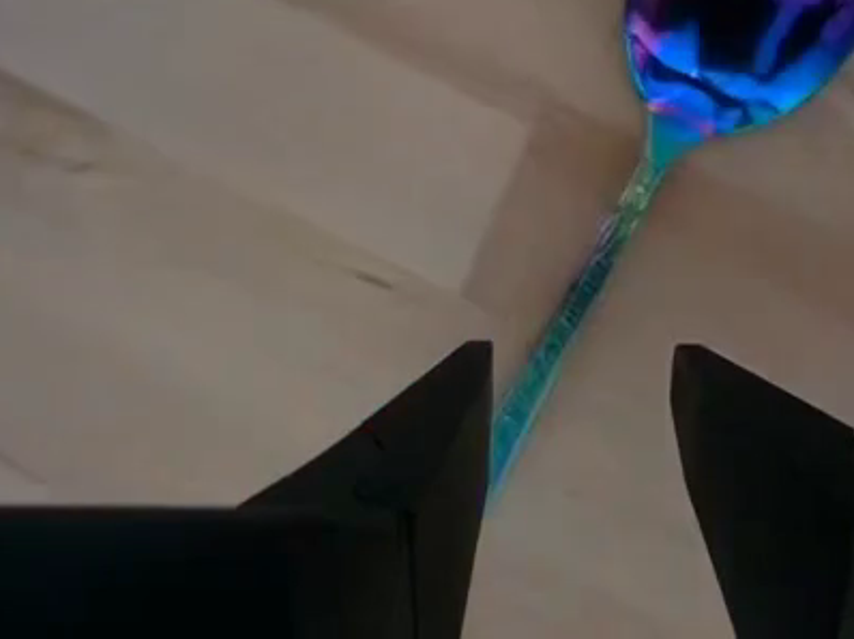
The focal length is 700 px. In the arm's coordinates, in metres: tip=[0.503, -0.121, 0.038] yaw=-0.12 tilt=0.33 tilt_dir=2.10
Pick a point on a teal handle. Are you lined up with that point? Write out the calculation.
Teal handle: pixel (520, 410)
Going straight down, the gripper lands at: (618, 335)
Gap right in the image ≈ -0.021 m
Gap up in the image ≈ -0.017 m
Image right, in the arm's axes = (cos(yaw), sin(yaw)) = (cos(-0.12), sin(-0.12)) = (0.993, -0.120)
Image up, in the arm's axes = (-sin(yaw), cos(yaw)) = (0.120, 0.993)
Move = gap right × image right + gap up × image up = -0.021 × (0.993, -0.120) + (-0.017) × (0.120, 0.993) = (-0.023, -0.014) m
New position = tip + move = (0.503, -0.121) + (-0.023, -0.014) = (0.480, -0.135) m
Length of the move = √((-0.023)² + (-0.014)²) = 0.027 m
Lined up (within 0.02 m)? 0.027 ≥ 0.02, so no
